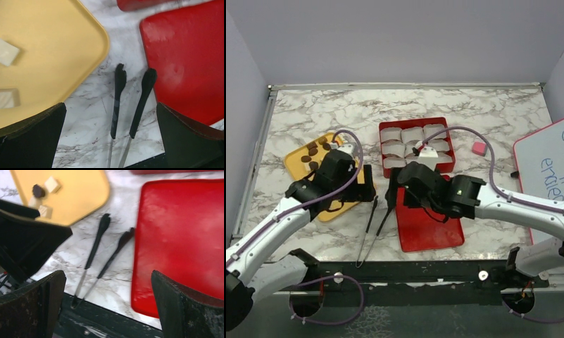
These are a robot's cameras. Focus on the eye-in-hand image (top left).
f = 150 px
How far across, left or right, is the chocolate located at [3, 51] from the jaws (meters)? left by 0.137
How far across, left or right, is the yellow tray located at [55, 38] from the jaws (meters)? left by 0.083
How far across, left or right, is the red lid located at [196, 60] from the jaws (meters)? right by 0.163
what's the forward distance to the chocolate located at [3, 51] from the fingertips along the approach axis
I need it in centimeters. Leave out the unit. 7.6
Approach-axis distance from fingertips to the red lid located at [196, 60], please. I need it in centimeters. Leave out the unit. 15.0
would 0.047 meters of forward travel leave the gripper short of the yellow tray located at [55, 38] Yes
